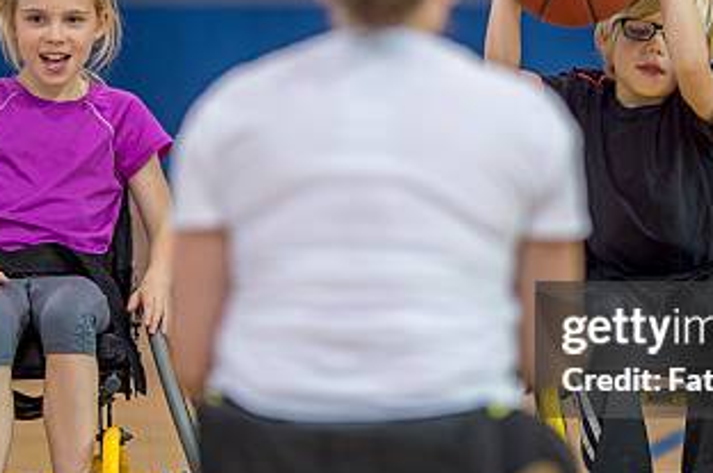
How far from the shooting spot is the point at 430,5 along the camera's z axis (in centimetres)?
572

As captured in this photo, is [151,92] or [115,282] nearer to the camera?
[115,282]

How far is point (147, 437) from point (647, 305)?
143 inches

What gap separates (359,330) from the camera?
5.52m

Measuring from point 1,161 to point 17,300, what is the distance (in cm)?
41

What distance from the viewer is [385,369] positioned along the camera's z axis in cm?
554

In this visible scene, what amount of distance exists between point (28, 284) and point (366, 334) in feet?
9.45

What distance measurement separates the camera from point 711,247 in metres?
8.74

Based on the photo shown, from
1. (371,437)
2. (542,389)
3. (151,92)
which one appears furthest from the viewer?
(151,92)

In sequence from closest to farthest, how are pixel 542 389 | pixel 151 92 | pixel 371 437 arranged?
pixel 371 437, pixel 542 389, pixel 151 92

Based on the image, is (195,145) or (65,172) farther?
(65,172)

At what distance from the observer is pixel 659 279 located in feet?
28.3

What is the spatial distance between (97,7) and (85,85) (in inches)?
8.0

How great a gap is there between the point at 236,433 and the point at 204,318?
268 mm

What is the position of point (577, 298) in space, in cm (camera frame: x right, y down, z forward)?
(36, 10, 858)

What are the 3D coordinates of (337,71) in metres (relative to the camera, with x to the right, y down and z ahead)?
(-0.02, -0.18, 5.67)

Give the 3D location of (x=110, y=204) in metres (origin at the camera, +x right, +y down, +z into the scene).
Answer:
(-0.41, -0.05, 8.65)

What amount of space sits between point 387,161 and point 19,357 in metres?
2.81

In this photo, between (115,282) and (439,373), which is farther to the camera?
(115,282)

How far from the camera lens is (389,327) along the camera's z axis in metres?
5.52

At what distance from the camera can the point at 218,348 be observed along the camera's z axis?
5.85 meters

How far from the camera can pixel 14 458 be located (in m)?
11.8

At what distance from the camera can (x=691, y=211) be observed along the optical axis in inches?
342
